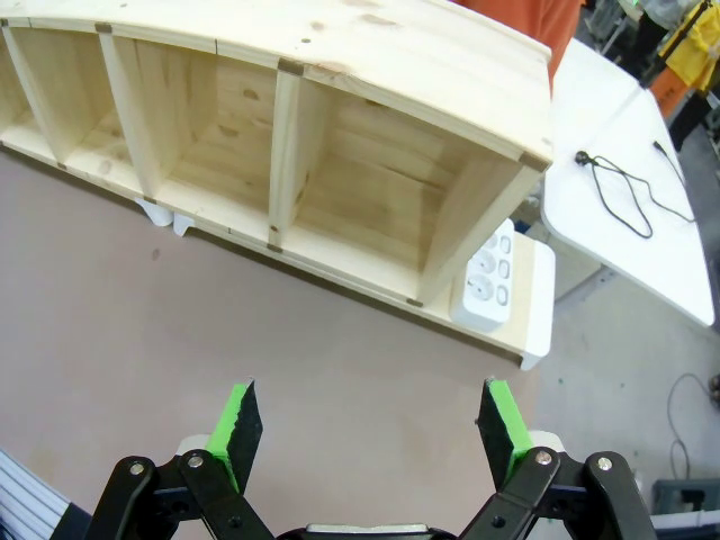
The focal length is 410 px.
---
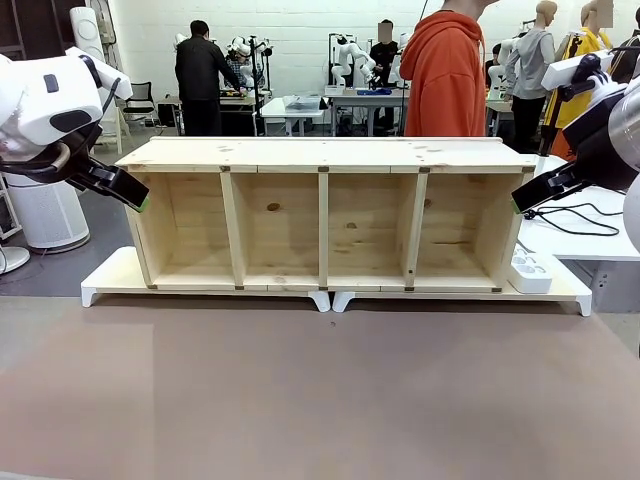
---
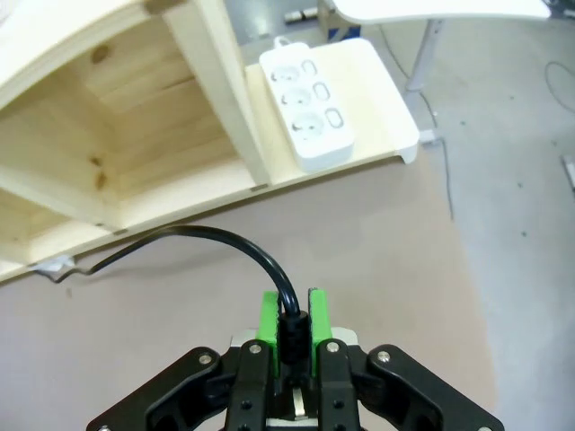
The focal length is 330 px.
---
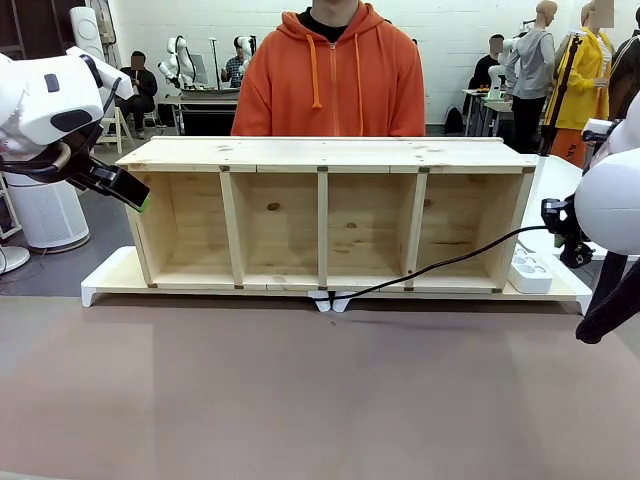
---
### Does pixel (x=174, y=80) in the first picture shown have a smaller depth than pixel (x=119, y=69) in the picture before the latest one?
nope

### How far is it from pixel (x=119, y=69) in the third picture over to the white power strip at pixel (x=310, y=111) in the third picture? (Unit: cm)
24.8 cm

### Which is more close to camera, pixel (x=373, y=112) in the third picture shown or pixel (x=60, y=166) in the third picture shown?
pixel (x=60, y=166) in the third picture shown

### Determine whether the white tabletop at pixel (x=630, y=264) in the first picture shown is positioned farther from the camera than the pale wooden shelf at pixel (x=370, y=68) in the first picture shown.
yep

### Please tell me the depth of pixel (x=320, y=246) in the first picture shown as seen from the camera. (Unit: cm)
50.5 cm

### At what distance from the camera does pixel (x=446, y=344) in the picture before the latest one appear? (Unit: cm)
36.6 cm

